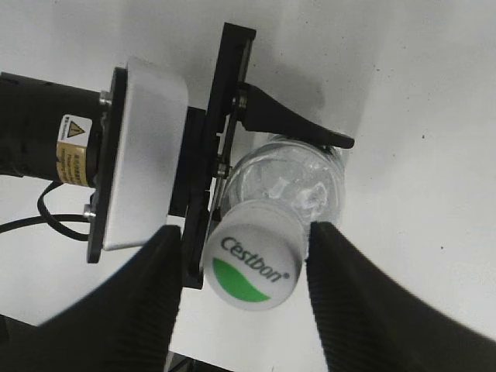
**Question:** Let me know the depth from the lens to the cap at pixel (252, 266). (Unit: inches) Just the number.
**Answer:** 4.5

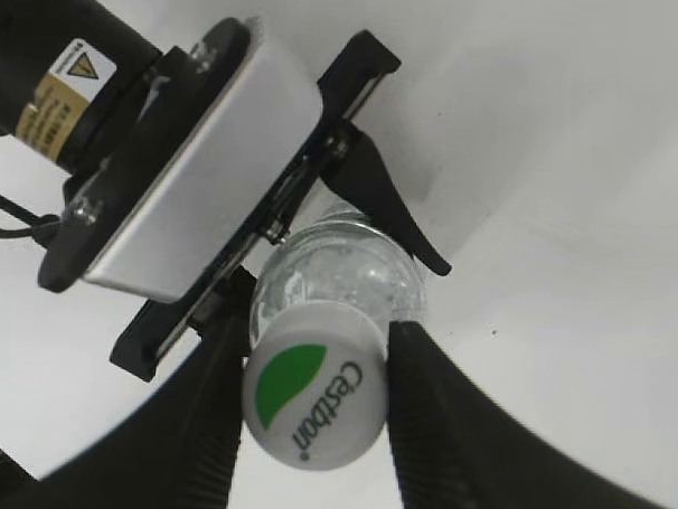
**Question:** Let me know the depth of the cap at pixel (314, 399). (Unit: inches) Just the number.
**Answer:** 4.1

